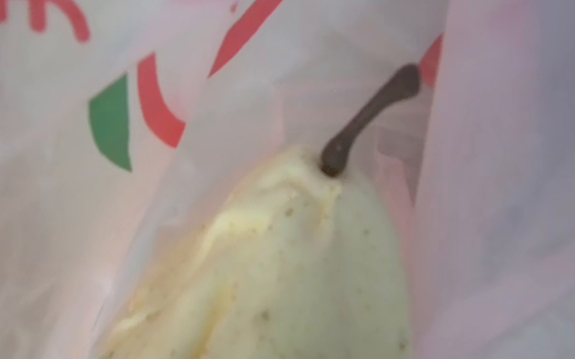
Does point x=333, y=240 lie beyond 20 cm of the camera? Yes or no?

No

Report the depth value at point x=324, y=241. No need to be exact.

8 cm

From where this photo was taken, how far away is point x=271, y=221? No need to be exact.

8 cm

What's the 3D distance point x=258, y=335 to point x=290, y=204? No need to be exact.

2 cm

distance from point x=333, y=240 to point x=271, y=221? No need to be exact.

1 cm

